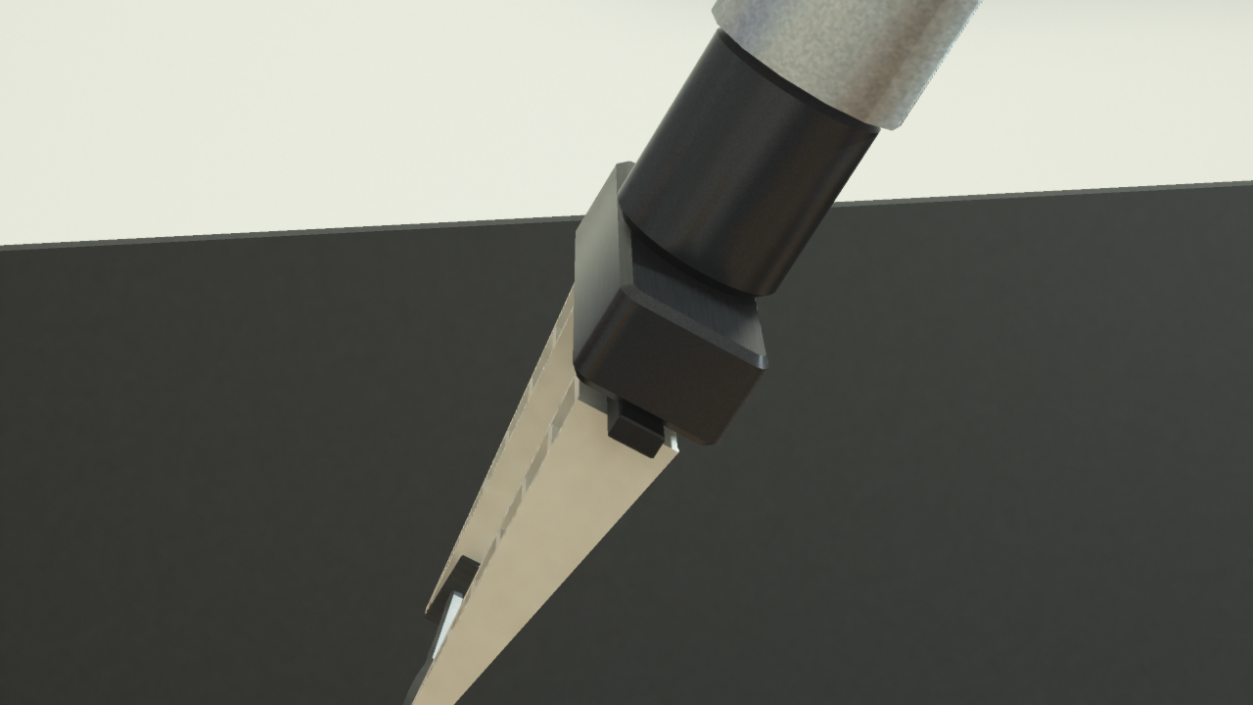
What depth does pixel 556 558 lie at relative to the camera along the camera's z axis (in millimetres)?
482

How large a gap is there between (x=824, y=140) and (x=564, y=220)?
1.638ft

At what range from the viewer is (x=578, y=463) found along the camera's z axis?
0.468 metres

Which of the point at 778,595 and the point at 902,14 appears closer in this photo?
the point at 902,14

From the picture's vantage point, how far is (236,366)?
922 mm

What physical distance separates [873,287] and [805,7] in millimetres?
558

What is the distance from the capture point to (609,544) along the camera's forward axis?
98.3 centimetres

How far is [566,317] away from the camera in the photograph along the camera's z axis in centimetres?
53.6

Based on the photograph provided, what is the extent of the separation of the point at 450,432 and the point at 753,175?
0.512 m

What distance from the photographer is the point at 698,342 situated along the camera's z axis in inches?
17.56

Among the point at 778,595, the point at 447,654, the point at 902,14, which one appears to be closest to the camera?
the point at 902,14

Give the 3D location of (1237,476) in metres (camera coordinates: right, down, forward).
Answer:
(0.320, 0.065, 1.067)

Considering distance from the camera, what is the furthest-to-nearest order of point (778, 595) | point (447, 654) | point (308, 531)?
point (778, 595), point (308, 531), point (447, 654)

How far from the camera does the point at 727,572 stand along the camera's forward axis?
100.2cm

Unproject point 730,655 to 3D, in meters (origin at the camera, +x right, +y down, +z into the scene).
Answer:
(0.052, 0.150, 1.010)

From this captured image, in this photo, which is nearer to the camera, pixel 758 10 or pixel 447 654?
pixel 758 10

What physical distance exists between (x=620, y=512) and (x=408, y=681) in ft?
1.704

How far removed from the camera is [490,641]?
496 mm

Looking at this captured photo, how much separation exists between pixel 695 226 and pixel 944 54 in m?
0.068

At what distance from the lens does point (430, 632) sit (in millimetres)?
968

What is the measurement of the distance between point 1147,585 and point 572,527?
0.658m

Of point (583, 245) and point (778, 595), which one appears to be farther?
point (778, 595)

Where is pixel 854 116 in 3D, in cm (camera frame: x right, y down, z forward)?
(5.1, -5.3, 45.3)
